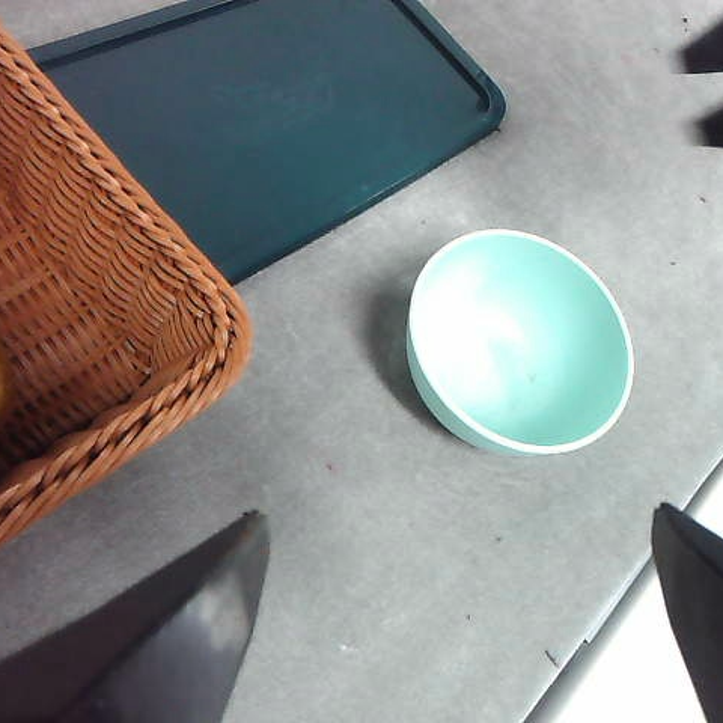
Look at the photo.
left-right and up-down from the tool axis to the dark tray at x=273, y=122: 11.0 cm to the left and 6.2 cm up
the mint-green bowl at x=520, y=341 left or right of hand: right
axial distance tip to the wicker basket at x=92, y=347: 18.4 cm
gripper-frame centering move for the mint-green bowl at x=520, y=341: 3.3 cm to the right and 5.9 cm down
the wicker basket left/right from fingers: 16.6 cm to the left
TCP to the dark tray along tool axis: 31.4 cm
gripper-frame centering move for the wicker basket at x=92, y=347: 16.6 cm to the left and 3.0 cm down
